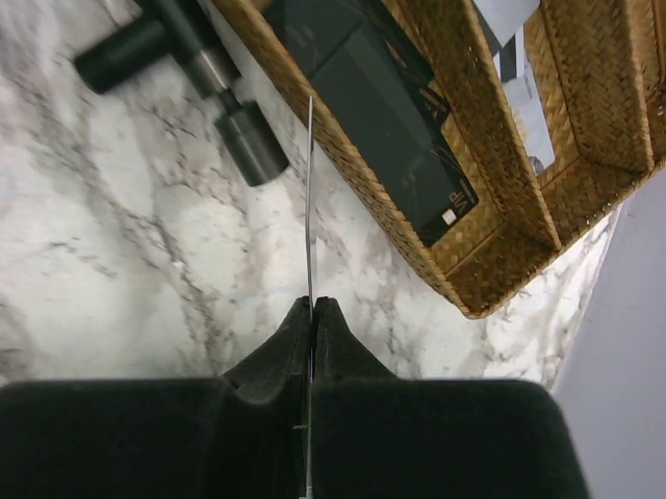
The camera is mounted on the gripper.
Are the camera and pixel (153, 233) separated by more than 50cm?
Answer:
no
Guess how far pixel (22, 129) is from the lens. Roughly is fine.
Answer:
approx. 20cm
What distance is pixel (409, 326) from the camera at? Roughly is fine.
Answer:
approx. 35cm
What's the camera's distance to pixel (447, 75)? Roughly is fine.
Answer:
approx. 24cm
What's the depth to pixel (527, 96)? Roughly is fine.
Answer:
approx. 28cm
Estimate depth: pixel (99, 160). Roughly is fine.
Answer:
approx. 22cm
